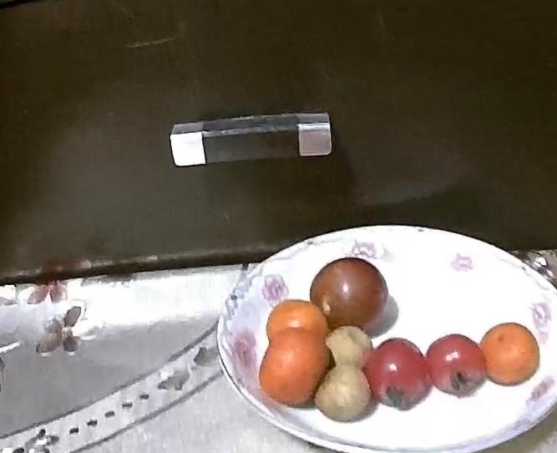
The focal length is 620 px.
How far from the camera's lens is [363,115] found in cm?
35.8

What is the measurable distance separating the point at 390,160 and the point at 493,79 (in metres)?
0.080

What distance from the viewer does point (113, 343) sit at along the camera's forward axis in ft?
1.144

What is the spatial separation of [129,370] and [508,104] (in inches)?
10.54

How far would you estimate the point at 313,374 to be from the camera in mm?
268

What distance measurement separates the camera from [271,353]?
0.273 m

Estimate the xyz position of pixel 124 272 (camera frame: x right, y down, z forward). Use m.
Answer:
(-0.102, 0.028, 0.405)

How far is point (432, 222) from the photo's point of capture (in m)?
0.391

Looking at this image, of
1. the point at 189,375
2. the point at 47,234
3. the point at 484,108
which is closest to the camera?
the point at 189,375

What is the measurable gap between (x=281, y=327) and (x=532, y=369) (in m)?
0.125

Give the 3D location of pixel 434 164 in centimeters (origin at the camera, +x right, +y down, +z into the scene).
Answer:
(9.4, -4.0, 37.2)

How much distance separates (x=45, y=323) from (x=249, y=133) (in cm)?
17.0

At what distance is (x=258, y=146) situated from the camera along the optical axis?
0.348 m

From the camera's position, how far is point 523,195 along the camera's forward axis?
382mm

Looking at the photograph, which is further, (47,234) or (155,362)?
(47,234)

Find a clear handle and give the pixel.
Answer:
(250, 137)

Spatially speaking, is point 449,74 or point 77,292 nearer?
point 449,74

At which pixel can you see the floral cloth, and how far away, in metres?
[75, 403], 0.307 metres

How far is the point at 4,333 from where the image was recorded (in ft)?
1.191
